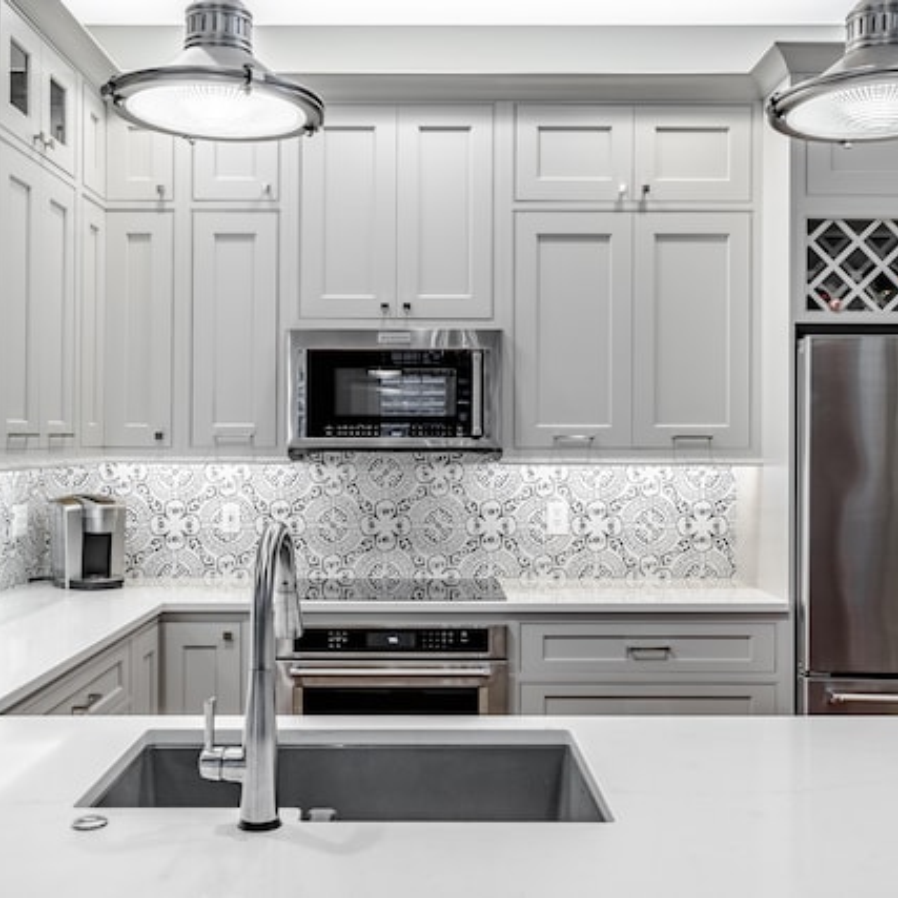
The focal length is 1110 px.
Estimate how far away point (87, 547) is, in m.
3.674
